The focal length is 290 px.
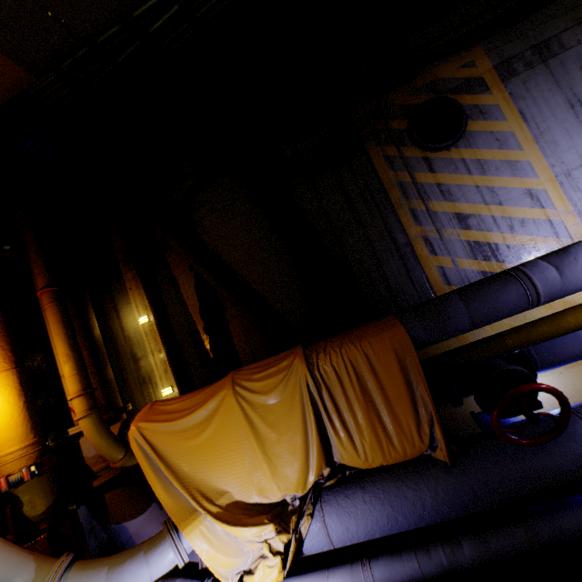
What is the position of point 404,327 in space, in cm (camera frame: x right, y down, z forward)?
(128, 42, 328)

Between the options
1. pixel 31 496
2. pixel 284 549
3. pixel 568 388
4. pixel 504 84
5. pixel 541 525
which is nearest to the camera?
pixel 541 525

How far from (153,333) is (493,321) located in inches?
206

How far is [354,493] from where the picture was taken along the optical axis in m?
3.38

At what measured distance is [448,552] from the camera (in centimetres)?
269

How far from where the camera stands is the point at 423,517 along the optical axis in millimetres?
3088

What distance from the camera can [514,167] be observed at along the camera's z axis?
420cm

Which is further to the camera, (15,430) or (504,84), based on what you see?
(504,84)

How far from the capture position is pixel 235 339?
16.4 ft

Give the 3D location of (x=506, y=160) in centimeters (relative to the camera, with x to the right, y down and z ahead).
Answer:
(312, -189, 422)

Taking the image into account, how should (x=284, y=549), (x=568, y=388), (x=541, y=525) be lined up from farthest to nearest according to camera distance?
(x=568, y=388), (x=284, y=549), (x=541, y=525)

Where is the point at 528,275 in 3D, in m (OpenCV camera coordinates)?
(2.50, -0.17, 3.06)

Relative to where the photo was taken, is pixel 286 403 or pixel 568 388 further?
pixel 568 388

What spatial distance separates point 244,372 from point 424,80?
514 centimetres

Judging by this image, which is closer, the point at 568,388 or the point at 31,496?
the point at 31,496

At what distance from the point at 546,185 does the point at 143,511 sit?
7225 mm

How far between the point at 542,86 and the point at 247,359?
6.00 meters

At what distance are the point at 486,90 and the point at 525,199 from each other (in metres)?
1.74

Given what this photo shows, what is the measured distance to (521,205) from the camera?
415cm

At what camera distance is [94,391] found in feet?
12.6

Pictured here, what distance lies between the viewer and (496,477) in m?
2.97

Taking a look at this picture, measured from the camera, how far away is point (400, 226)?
4500mm

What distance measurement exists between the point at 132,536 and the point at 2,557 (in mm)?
1462
